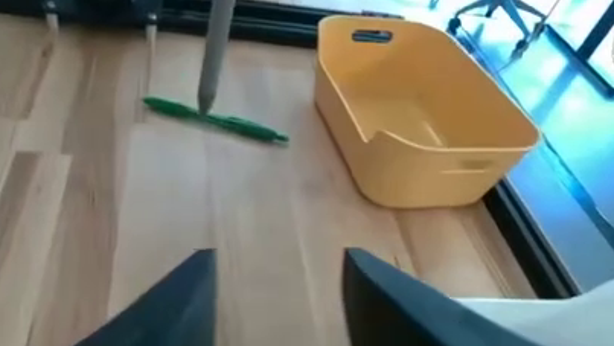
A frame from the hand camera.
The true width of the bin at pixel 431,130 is 218 mm.
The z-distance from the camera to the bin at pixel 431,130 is 505 mm.
